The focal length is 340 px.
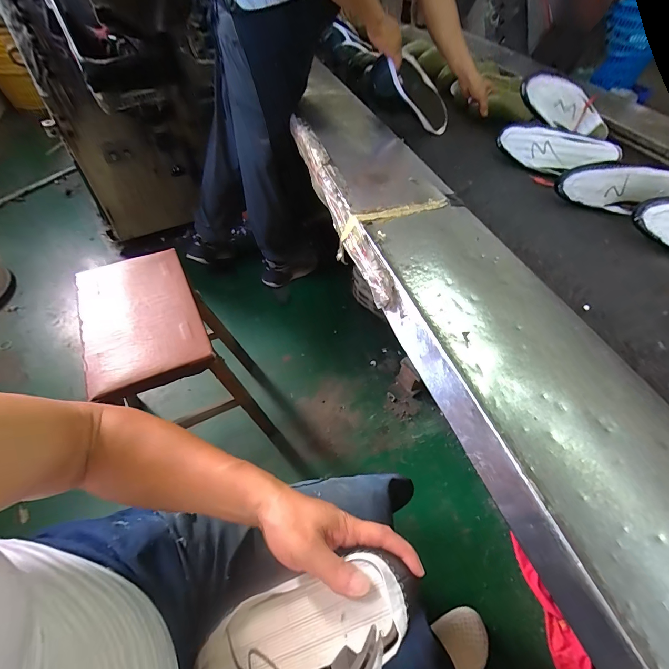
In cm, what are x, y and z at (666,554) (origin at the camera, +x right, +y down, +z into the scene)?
(30.6, 20.3, 31.4)

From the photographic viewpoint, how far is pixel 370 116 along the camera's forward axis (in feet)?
3.156

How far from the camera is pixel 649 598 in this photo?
0.294 meters

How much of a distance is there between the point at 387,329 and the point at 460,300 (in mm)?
848

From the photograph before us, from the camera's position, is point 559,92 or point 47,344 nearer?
point 559,92

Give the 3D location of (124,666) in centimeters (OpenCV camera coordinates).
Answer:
(-16.2, 25.6, 26.3)

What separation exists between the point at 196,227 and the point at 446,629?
1.727 metres

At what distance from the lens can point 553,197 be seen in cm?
79.2

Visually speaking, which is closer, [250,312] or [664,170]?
[664,170]

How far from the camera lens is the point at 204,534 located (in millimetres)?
421

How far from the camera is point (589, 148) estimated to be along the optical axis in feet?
2.861

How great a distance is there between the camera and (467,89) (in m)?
1.091

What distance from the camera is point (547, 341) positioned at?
1.517 feet

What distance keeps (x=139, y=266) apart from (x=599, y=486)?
0.929 metres

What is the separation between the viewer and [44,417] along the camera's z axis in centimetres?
29.0

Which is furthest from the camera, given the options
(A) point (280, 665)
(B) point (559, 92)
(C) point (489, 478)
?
(B) point (559, 92)

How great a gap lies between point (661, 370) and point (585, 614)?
37.6 cm

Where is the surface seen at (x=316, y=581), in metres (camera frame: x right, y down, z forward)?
(-0.016, 0.224, 0.308)

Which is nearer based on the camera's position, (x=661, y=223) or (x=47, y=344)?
(x=661, y=223)

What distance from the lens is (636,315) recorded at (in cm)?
56.3

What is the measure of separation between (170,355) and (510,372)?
58.3 cm

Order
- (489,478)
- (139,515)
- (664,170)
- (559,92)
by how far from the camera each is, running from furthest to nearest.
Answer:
(559,92), (664,170), (139,515), (489,478)

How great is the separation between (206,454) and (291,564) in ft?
0.436
